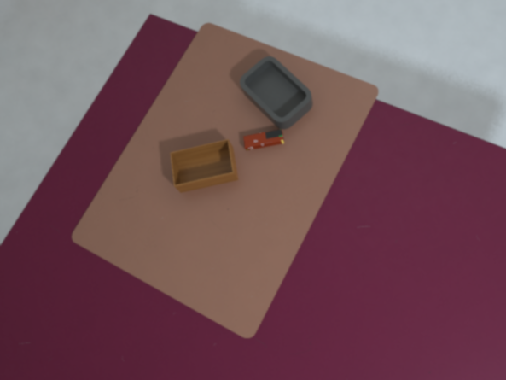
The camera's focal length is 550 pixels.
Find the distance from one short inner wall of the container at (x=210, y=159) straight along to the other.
about 9.0 cm
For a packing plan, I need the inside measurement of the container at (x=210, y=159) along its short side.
about 5.3 cm
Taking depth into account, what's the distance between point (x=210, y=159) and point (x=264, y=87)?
about 14.6 cm
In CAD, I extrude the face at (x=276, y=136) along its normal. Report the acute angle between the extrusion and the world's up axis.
about 1°
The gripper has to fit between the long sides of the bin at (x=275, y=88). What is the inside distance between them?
about 5.7 cm
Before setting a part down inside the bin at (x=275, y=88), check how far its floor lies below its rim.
about 2.0 cm
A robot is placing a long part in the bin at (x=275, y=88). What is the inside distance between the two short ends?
about 9.5 cm
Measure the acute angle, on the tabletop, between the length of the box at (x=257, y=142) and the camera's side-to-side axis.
about 7°
